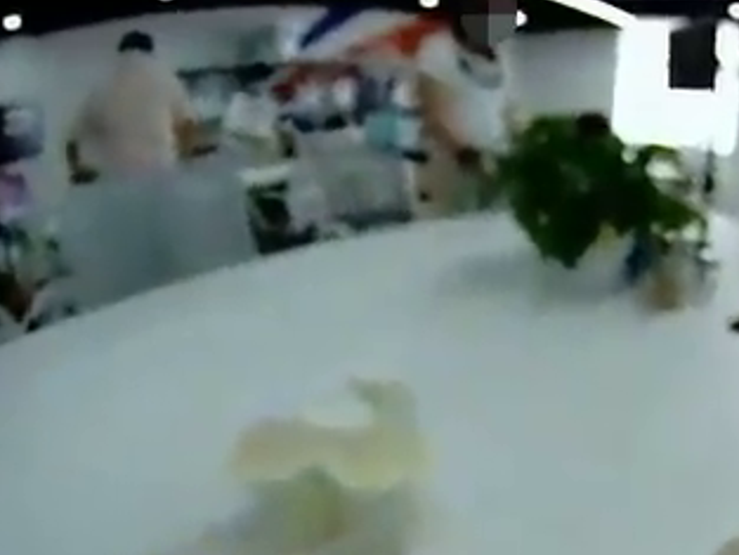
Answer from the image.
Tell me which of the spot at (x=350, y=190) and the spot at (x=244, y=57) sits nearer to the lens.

the spot at (x=350, y=190)

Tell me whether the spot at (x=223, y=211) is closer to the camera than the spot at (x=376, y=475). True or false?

false

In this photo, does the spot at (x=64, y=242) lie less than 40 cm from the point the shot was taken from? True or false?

false

